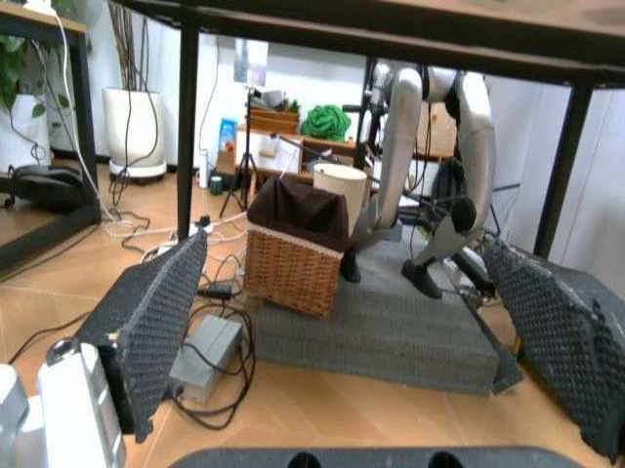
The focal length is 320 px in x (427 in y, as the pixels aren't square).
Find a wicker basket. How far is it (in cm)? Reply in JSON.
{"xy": [291, 272], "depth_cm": 100.1}
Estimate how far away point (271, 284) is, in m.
1.021
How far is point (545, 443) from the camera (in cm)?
87.8
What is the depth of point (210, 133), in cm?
260.2
